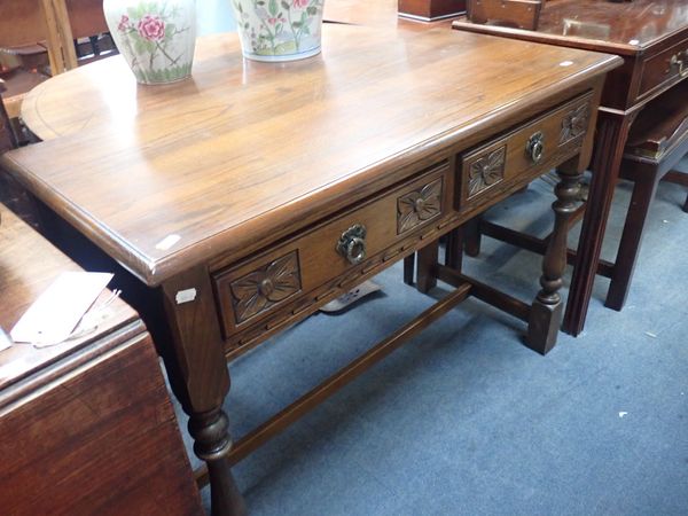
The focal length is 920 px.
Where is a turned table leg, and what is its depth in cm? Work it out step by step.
Location: (554, 267)
Opposite edges: (540, 352), (570, 169)
Span in pixels = sqrt((570 - 540)^2 + (352 - 169)^2) = 185 px
Physical span ≈ 45.4 cm
Distance = focal length * physical span / span in pixels = 920 * 45.4 / 185 = 225.8 cm
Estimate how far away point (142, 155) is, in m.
1.44
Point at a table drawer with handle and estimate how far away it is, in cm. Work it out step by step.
Location: (330, 251)
Opposite edges: (220, 313), (450, 187)
Span in pixels = sqrt((450 - 220)^2 + (313 - 187)^2) = 262 px
Physical span ≈ 41.0 cm
Distance = focal length * physical span / span in pixels = 920 * 41.0 / 262 = 144.0 cm
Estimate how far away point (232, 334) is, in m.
1.36
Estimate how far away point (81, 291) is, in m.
1.21
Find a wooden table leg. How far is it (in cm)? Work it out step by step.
Location: (596, 215)
Opposite edges: (571, 334), (617, 114)
Span in pixels = sqrt((617 - 571)^2 + (334 - 114)^2) = 225 px
Physical span ≈ 53.5 cm
Distance = focal length * physical span / span in pixels = 920 * 53.5 / 225 = 218.8 cm
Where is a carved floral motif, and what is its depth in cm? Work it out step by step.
Location: (265, 287)
Opposite edges: (234, 309), (297, 264)
Span in pixels = sqrt((297 - 234)^2 + (309 - 264)^2) = 77 px
Physical span ≈ 11.5 cm
Distance = focal length * physical span / span in pixels = 920 * 11.5 / 77 = 137.4 cm
